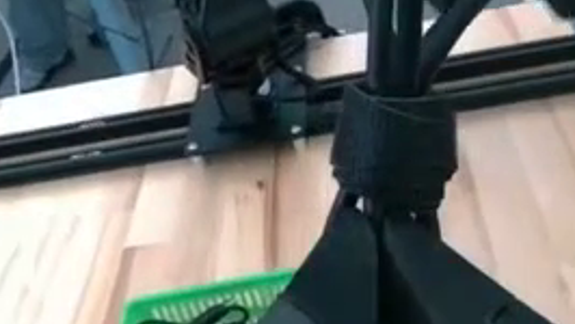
Q1. Guess how far the spot at pixel (295, 294) is from the lens. Measure in cm.
A1. about 7.7 cm

Q2. From where this photo was taken, how far away is the spot at pixel (68, 204), in cm?
A2. about 72.9 cm

Q3. What's the camera's distance to the spot at pixel (31, 266), in cm?
A3. about 67.0 cm

